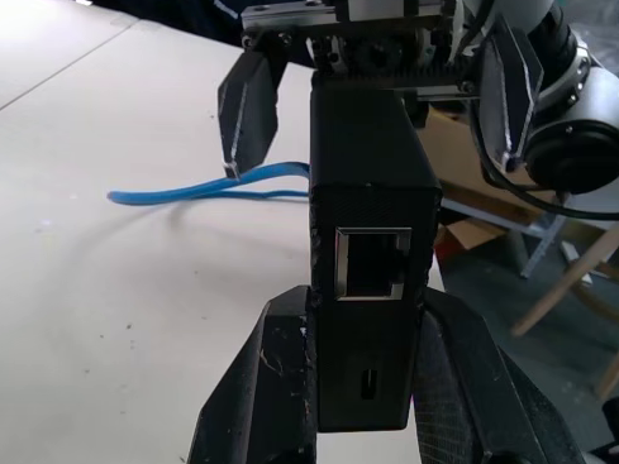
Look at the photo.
* **the point at (534,142) or the point at (356,110) farther away:** the point at (534,142)
* **the point at (563,34) or the box located at (370,247) farther away:** the point at (563,34)
* **the point at (31,259) or the point at (317,163) farther away:** the point at (31,259)
* **the point at (171,20) or the point at (484,387) farther away:** the point at (171,20)
